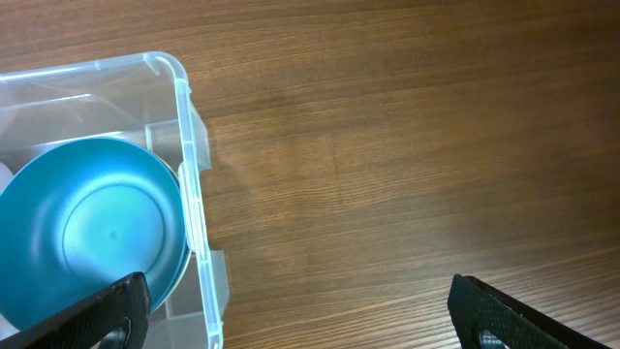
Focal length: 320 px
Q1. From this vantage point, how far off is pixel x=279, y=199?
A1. I'd say 16 inches.

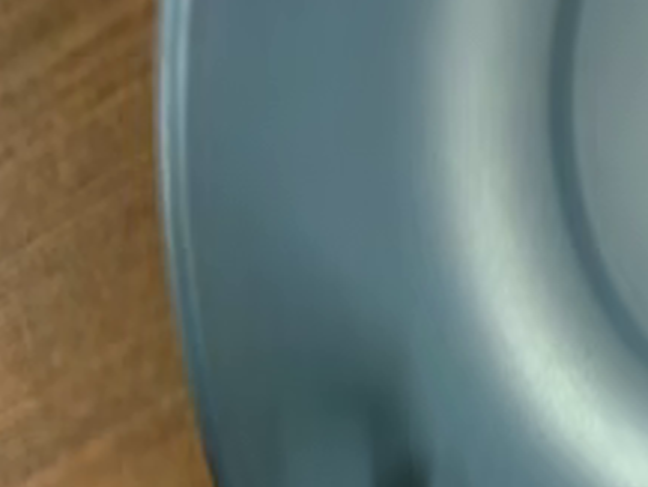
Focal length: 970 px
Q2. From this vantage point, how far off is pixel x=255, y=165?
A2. I'd say 3 inches.

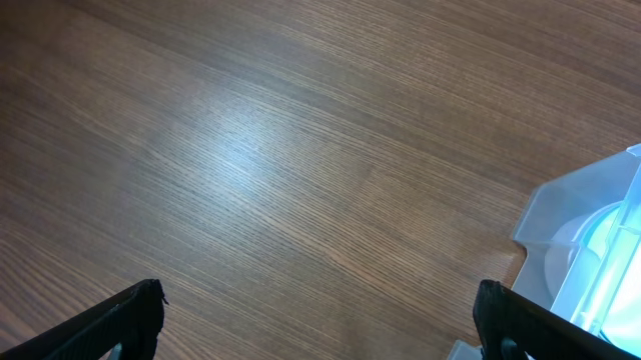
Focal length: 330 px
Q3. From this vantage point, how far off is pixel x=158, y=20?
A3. I'd say 14 inches.

